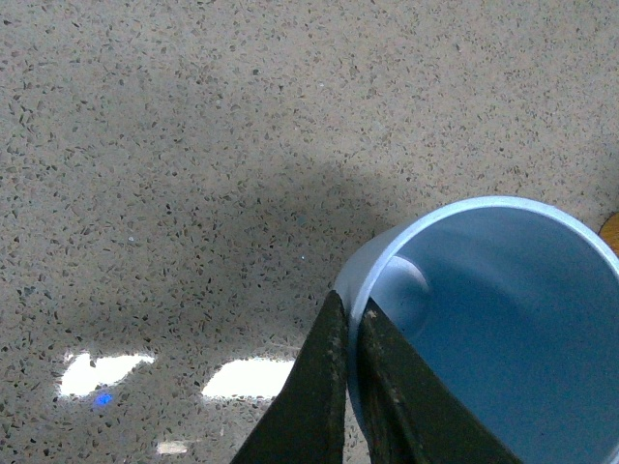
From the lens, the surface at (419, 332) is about 17.4 centimeters away.
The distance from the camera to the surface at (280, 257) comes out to 18.9 centimeters.
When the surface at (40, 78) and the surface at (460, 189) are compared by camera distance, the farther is the surface at (460, 189).
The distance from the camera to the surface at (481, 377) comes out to 13.6 centimeters.
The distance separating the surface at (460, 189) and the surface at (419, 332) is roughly 9.7 centimeters.
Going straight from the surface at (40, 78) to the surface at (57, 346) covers 11.3 centimeters.
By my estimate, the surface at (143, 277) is 16.8 centimeters from the camera.
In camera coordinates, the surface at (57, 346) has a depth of 15.5 centimeters.
